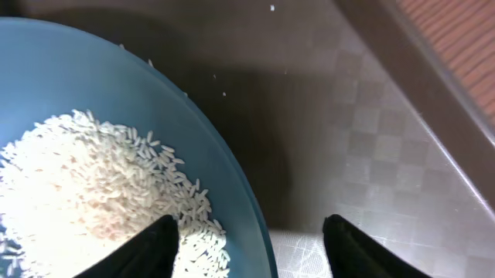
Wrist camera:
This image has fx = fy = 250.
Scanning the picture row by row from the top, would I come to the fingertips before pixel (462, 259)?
Yes.

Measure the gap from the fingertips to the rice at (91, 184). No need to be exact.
The gap is 9cm.

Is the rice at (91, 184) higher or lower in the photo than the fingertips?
In the photo, the rice at (91, 184) appears higher than the fingertips.

